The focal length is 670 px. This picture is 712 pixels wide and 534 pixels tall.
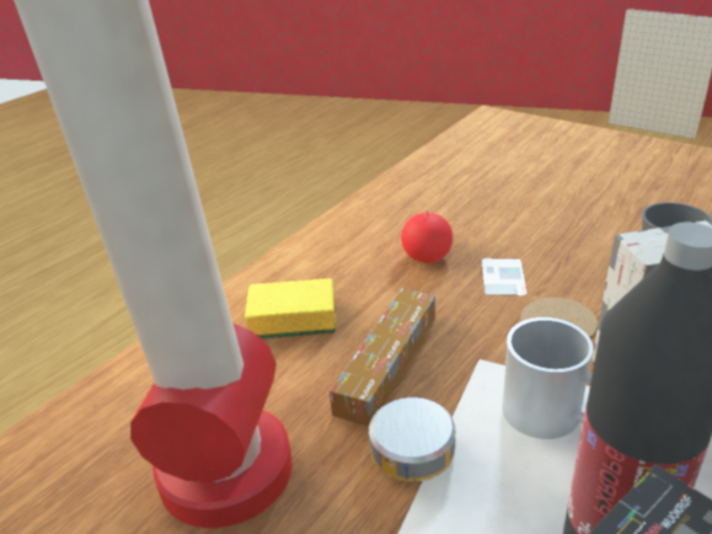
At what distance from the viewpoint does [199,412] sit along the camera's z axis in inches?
21.22

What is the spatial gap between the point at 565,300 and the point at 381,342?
10.41 inches

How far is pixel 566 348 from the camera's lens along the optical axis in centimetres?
69.1

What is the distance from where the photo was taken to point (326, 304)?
2.707ft

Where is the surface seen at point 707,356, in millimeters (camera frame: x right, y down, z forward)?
(217, 55, 400)

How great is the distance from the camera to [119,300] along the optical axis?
259.6 centimetres

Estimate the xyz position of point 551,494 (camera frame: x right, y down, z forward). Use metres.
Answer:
(0.183, 0.212, 0.613)

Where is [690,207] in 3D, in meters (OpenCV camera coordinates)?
(0.447, -0.080, 0.873)

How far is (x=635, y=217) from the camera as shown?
3.382 ft

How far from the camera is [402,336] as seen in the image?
0.763 meters

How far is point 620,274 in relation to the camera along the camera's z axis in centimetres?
66.8

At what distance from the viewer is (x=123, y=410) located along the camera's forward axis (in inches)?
29.40

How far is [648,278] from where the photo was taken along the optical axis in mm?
419
